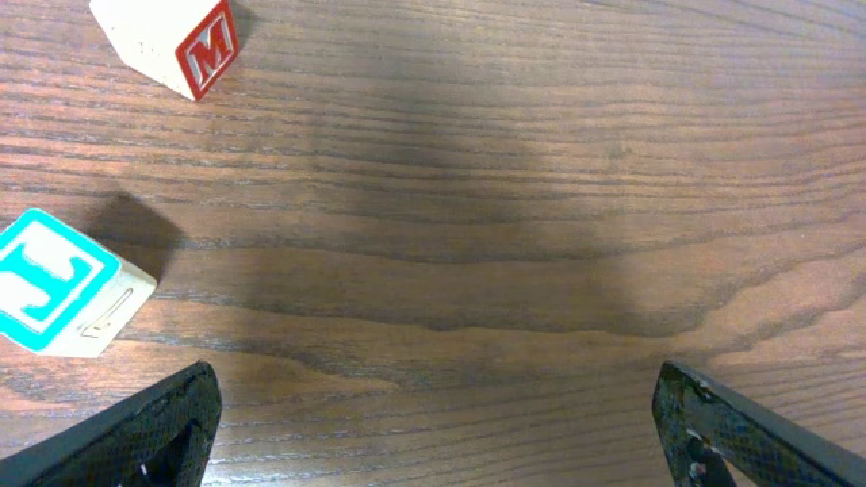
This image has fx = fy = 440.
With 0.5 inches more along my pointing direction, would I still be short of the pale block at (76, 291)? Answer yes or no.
yes
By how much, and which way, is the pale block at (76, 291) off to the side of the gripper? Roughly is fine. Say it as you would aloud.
left by four inches
